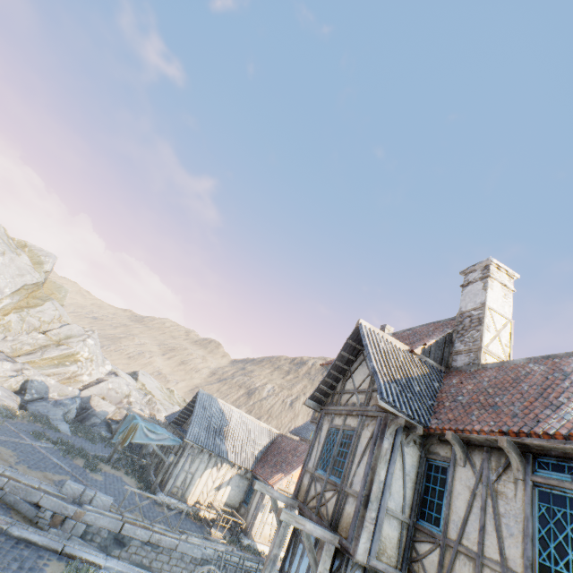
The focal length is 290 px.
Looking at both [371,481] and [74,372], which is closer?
[371,481]

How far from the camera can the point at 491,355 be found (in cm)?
975

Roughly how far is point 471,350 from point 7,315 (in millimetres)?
36216

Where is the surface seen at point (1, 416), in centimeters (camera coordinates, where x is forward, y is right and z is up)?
(1744, -1736, -793)

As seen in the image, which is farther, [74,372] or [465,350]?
[74,372]

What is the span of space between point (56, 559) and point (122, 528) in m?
4.56

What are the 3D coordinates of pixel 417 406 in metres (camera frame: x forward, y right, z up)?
(7.43, 3.40, -3.12)

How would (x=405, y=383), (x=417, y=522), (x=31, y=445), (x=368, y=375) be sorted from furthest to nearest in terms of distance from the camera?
(x=31, y=445) > (x=368, y=375) > (x=405, y=383) > (x=417, y=522)

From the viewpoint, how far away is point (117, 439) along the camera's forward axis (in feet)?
59.6

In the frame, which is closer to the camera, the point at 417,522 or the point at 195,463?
the point at 417,522

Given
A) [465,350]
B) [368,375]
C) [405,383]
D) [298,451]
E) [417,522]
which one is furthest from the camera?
[298,451]

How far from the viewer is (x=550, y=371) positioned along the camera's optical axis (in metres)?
6.89

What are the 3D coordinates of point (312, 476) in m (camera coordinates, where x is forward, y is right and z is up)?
(8.92, 0.79, -5.92)

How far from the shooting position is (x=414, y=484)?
6.78 m

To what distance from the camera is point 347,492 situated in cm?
709

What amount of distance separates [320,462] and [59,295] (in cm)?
4067

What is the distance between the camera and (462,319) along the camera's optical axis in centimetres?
1133

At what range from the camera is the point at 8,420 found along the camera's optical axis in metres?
17.5

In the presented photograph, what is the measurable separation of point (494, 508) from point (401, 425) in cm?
226

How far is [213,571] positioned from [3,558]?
679 cm

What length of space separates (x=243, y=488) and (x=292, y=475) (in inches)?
143

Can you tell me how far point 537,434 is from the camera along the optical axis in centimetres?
482

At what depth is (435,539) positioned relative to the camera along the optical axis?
580 centimetres
